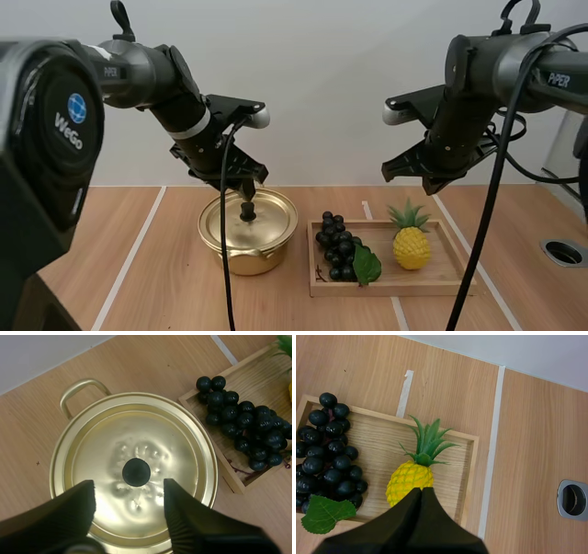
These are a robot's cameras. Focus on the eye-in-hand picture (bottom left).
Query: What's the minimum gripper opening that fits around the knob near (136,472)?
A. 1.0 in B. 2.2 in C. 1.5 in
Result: A
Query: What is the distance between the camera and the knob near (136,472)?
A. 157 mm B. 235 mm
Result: A
